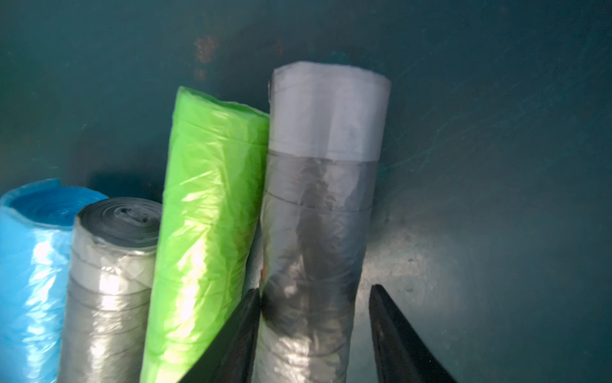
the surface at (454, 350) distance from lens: 5 inches
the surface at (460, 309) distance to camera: 5 inches
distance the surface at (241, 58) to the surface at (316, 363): 5 inches
